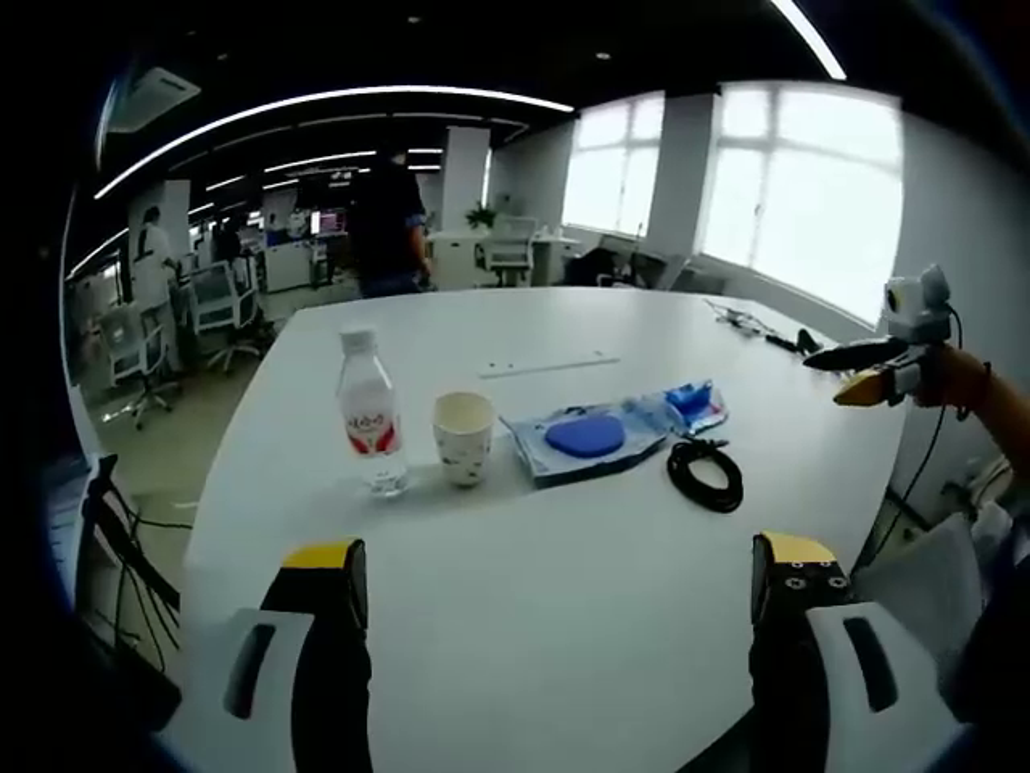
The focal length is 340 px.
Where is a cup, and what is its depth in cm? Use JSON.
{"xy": [462, 414], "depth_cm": 36.0}
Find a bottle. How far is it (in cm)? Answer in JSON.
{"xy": [366, 395], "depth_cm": 25.6}
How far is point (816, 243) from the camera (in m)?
1.658
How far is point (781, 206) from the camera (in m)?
1.816
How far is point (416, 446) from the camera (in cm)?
39.3
